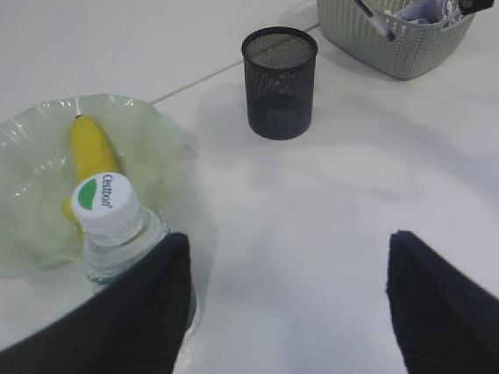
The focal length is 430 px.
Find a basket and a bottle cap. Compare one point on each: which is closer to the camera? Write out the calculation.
Basket: pixel (422, 46), depth ≈ 54.9 cm
Bottle cap: pixel (106, 203), depth ≈ 22.8 cm
Depths: 22.8 < 54.9
Closer to the camera: bottle cap
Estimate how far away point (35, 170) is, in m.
0.464
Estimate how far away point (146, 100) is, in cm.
56.9
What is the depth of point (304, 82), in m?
0.470
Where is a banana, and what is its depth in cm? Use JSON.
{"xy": [94, 158], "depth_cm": 43.7}
